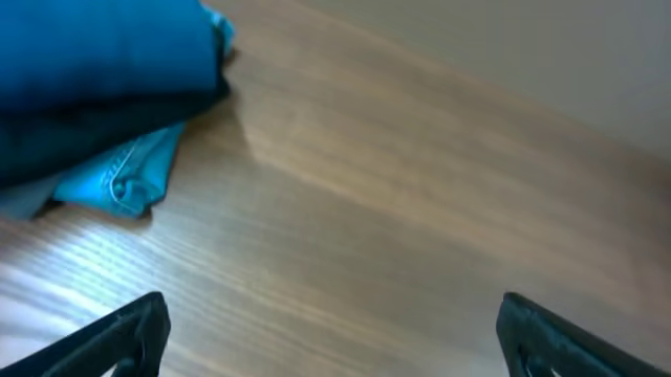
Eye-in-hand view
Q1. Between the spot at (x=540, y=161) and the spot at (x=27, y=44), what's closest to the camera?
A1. the spot at (x=27, y=44)

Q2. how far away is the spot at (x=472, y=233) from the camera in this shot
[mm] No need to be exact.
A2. 429 millimeters

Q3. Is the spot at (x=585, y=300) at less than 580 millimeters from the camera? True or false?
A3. true

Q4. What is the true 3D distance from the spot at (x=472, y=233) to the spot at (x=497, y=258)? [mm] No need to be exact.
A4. 42 millimeters

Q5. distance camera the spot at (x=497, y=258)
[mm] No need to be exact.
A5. 418 millimeters

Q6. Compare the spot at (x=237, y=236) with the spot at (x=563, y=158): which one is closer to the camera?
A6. the spot at (x=237, y=236)

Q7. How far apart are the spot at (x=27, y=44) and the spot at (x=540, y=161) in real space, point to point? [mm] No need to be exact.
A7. 633 millimeters

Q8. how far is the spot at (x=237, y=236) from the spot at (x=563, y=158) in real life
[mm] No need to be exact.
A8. 547 millimeters

